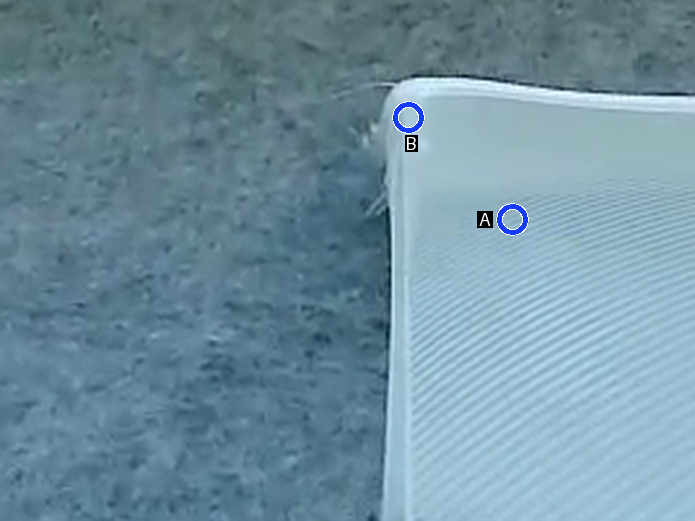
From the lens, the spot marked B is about 27.0 centimeters away.
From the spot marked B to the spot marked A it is 3.5 centimeters.
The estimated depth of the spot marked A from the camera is 25.6 centimeters.
